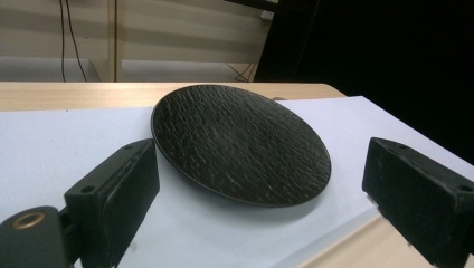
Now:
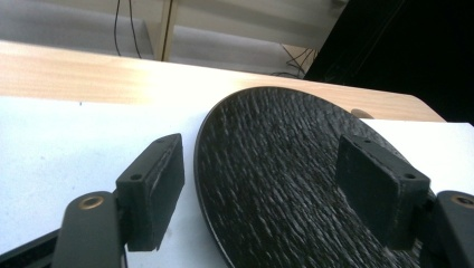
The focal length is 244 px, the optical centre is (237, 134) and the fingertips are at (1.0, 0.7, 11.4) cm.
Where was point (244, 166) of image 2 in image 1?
[185, 131]
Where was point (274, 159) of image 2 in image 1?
[207, 127]
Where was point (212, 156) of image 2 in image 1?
[163, 125]
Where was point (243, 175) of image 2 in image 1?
[185, 135]
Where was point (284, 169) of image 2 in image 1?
[214, 132]
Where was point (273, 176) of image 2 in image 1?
[206, 136]
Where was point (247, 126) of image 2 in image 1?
[186, 110]
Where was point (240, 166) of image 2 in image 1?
[183, 131]
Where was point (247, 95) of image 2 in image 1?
[183, 91]
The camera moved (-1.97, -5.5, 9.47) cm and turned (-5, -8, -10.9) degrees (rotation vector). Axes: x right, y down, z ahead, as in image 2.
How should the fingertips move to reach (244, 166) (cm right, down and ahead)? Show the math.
Same point in image 1: (185, 131)
Lens distortion: small
Without the rotation = (185, 131) rotated by (5, 8, 10.9) degrees = (223, 104)
Disparity in y = 104 − 166 = -62 px
Pixels from centre = 104 − 134 = -30 px
Depth = (focal length × move down − pixels from centre × move ahead) / disparity = (244 × (-5.5) − (-30) × 9.47) / (-62) = (-1342 − (-284.1)) / (-62) = -1057.9 / (-62) = 17.1 cm
Right of the camera = (x − centre x) × depth / focal length = (244 − 237) × 17.1 / 244 = 0.5 cm
Down from the camera = (y − centre y) × depth / focal length = (166 − 134) × 17.1 / 244 = 2.2 cm
From the fingertips = (right, down, depth) − fingertips = (0.5, 2.2, 17.1) − (1.0, 0.7, 11.4) = (-0.5, 1.5, 5.7) cm
Between the fingers? no
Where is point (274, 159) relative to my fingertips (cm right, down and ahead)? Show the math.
Same point in image 1: (207, 127)
Lens distortion: small
Without the rotation = (207, 127) rotated by (5, 8, 10.9) degrees = (245, 103)
Disparity in y = 103 − 159 = -56 px
Pixels from centre = 103 − 134 = -31 px
Depth = (focal length × move down − pixels from centre × move ahead) / disparity = (244 × (-5.5) − (-31) × 9.47) / (-56) = (-1342 − (-293.57)) / (-56) = -1048.43 / (-56) = 18.7 cm
Right of the camera = (x − centre x) × depth / focal length = (274 − 237) × 18.7 / 244 = 2.8 cm
Down from the camera = (y − centre y) × depth / focal length = (159 − 134) × 18.7 / 244 = 1.9 cm
From the fingertips = (right, down, depth) − fingertips = (2.8, 1.9, 18.7) − (1.0, 0.7, 11.4) = (1.8, 1.2, 7.3) cm
Between the fingers? no
